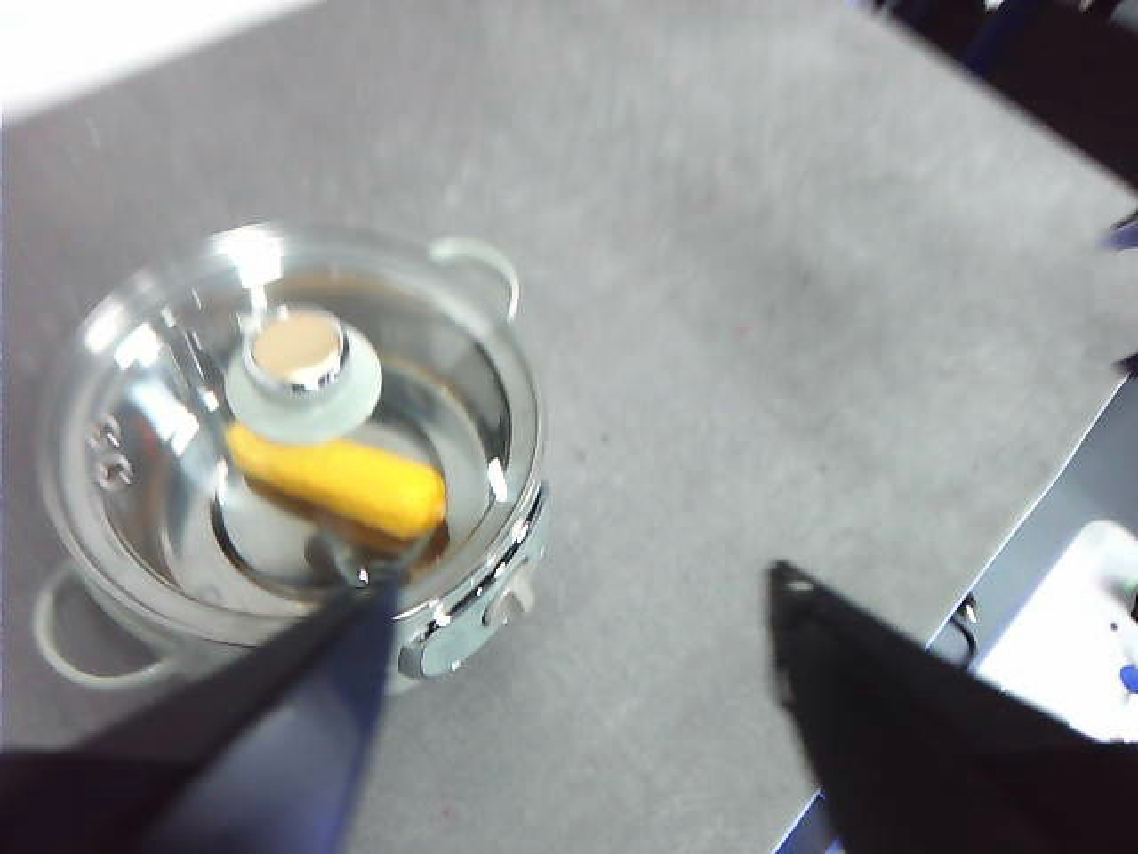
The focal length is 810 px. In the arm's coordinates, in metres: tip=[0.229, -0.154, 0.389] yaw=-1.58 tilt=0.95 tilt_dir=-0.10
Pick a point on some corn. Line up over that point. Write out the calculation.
Corn: pixel (336, 483)
Spot straight below the gripper: below the image
Offset right in the image ≈ -0.108 m
Offset up in the image ≈ 0.181 m
Image right, in the arm's axes = (cos(yaw), sin(yaw)) = (cos(-1.58), sin(-1.58)) = (-0.009, -1.000)
Image up, in the arm's axes = (-sin(yaw), cos(yaw)) = (1.000, -0.009)
Move = offset right * image right + offset up * image up = -0.108 * (-0.009, -1.000) + 0.181 * (1.000, -0.009) = (0.182, 0.106) m
Target = tip + move = (0.229, -0.154) + (0.182, 0.106) = (0.411, -0.048) m
Length of the move = sqrt(0.182^2 + 0.106^2) = 0.211 m
Already lined up (within 0.02 m)? 0.211 >= 0.02, so no
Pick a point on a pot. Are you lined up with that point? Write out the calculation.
Pot: pixel (472, 612)
Spot straight below the gripper: below the image
Offset right in the image ≈ -0.025 m
Offset up in the image ≈ 0.098 m
Image right, in the arm's axes = (cos(yaw), sin(yaw)) = (cos(-1.58), sin(-1.58)) = (-0.009, -1.000)
Image up, in the arm's axes = (-sin(yaw), cos(yaw)) = (1.000, -0.009)
Move = offset right * image right + offset up * image up = -0.025 * (-0.009, -1.000) + 0.098 * (1.000, -0.009) = (0.098, 0.024) m
Target = tip + move = (0.229, -0.154) + (0.098, 0.024) = (0.327, -0.130) m
Length of the move = sqrt(0.098^2 + 0.024^2) = 0.101 m
Lined up (within 0.02 m)? 0.101 >= 0.02, so no
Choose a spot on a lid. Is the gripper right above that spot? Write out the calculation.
Lid: pixel (136, 411)
Spot straight below the gripper: below the image
Offset right in the image ≈ -0.204 m
Offset up in the image ≈ 0.191 m
Image right, in the arm's axes = (cos(yaw), sin(yaw)) = (cos(-1.58), sin(-1.58)) = (-0.009, -1.000)
Image up, in the arm's axes = (-sin(yaw), cos(yaw)) = (1.000, -0.009)
Move = offset right * image right + offset up * image up = -0.204 * (-0.009, -1.000) + 0.191 * (1.000, -0.009) = (0.193, 0.202) m
Target = tip + move = (0.229, -0.154) + (0.193, 0.202) = (0.422, 0.048) m
Length of the move = sqrt(0.193^2 + 0.202^2) = 0.279 m
Lined up (within 0.02 m)? 0.279 >= 0.02, so no
